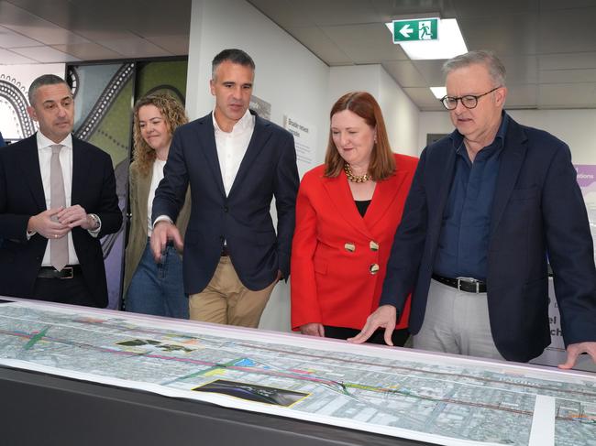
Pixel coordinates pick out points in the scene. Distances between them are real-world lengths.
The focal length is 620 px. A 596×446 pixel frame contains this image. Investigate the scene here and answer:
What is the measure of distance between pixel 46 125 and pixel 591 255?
7.42 feet

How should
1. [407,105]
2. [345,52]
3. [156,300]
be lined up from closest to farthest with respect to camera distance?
[156,300]
[345,52]
[407,105]

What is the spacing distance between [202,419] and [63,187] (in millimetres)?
2082

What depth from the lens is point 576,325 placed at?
5.57 feet

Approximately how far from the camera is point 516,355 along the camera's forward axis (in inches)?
73.8

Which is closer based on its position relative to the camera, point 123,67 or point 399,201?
point 399,201

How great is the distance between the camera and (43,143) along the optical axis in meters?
2.76

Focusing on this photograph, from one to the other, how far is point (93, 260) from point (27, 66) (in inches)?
251

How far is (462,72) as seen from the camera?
194 centimetres

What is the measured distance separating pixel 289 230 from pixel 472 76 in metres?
1.01

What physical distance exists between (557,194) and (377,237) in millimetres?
690

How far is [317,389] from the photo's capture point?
1.04m

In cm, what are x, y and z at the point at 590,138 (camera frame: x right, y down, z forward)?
(412, -119, 872)

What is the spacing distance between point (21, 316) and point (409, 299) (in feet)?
4.43

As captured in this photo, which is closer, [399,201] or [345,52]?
[399,201]

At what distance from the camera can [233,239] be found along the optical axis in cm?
250

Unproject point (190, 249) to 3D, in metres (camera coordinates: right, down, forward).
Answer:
(-0.45, 0.11, 2.59)

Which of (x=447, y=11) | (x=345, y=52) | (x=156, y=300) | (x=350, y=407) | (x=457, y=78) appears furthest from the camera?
(x=345, y=52)

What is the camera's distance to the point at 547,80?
7348 mm

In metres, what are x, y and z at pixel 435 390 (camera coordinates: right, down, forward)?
(0.24, 0.30, 1.09)

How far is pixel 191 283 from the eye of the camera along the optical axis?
2.55 m

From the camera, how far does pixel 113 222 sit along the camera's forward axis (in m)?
2.77

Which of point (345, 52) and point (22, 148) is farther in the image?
point (345, 52)
